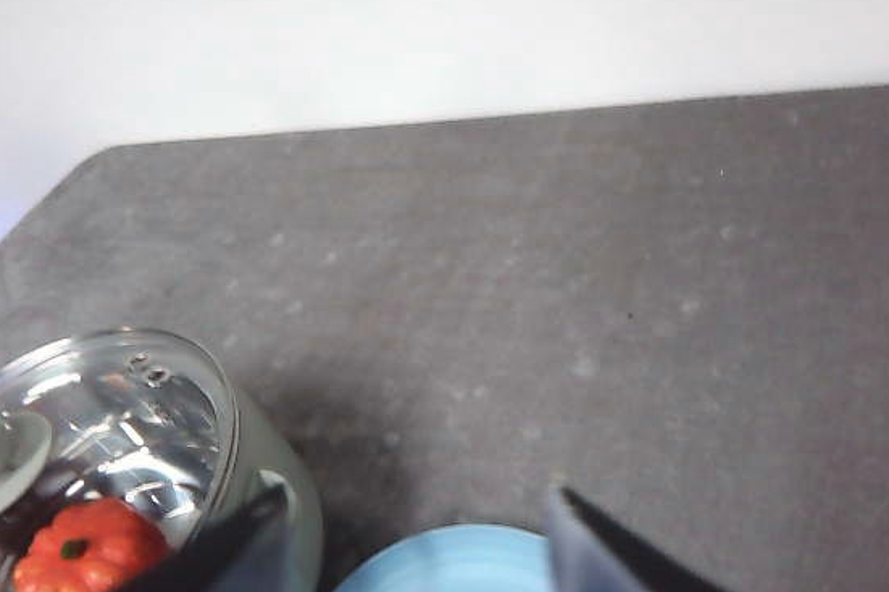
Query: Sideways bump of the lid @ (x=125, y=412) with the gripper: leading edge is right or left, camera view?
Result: Left.
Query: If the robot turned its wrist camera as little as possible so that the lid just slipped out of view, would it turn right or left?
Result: Right.
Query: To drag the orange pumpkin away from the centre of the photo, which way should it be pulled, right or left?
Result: Left.
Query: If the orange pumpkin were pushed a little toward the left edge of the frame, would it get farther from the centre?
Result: Yes.
